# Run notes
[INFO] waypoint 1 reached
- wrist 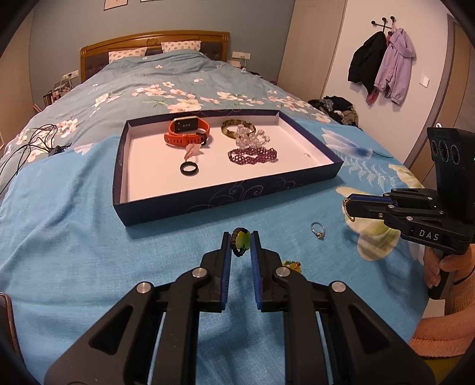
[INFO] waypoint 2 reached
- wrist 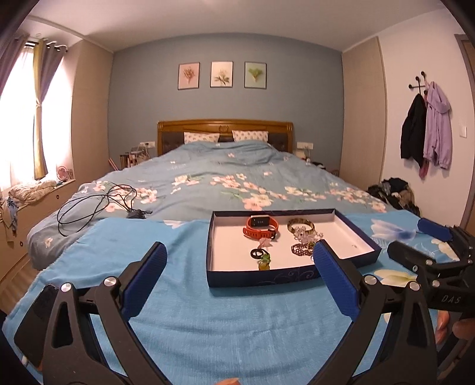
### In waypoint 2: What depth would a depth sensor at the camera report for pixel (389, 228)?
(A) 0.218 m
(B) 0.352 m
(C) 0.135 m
(B)

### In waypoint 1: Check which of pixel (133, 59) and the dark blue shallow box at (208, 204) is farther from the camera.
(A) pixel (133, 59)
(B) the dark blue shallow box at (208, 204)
(A)

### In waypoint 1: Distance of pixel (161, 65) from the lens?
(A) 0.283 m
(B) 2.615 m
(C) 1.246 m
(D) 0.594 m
(C)

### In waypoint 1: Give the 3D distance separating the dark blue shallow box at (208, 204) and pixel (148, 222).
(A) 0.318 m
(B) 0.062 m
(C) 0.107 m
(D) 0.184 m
(B)

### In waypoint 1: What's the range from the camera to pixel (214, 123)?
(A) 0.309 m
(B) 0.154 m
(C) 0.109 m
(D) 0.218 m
(A)

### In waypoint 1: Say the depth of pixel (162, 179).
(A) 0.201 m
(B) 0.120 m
(A)

